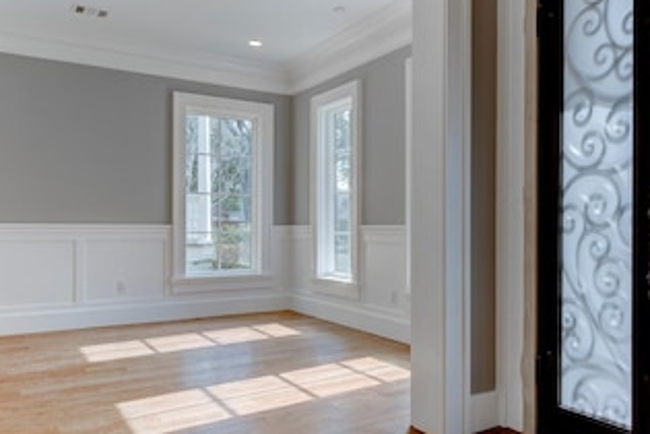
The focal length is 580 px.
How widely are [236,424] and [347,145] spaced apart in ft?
11.5

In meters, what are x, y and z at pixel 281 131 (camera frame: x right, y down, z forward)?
(-0.43, -0.96, 6.73)

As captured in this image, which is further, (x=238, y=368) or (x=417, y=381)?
(x=238, y=368)

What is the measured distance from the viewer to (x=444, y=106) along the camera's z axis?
2.54m

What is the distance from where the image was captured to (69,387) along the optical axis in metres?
3.77

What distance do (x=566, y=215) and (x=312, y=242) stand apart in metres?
4.09

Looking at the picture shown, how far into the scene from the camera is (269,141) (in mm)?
6687

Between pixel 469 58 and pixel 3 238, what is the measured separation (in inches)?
184

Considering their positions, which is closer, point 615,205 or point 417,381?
point 615,205

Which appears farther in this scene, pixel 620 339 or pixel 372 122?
pixel 372 122

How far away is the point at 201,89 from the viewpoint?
21.0ft

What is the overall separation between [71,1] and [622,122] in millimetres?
4446

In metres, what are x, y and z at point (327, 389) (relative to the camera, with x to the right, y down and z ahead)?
(0.04, 1.03, 3.47)

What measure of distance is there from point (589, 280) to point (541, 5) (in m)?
1.24

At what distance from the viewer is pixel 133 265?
615 centimetres

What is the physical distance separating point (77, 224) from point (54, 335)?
3.43 ft

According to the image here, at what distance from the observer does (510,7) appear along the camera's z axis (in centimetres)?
259

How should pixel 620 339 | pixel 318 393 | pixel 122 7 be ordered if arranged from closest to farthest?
1. pixel 620 339
2. pixel 318 393
3. pixel 122 7

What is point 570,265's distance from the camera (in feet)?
7.79

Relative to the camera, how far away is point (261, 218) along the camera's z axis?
21.9 feet

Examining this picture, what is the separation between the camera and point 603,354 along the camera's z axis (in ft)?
7.22

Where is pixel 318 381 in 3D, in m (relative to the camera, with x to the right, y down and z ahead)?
(-0.01, 1.03, 3.66)

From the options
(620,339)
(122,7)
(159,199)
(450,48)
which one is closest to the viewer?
(620,339)
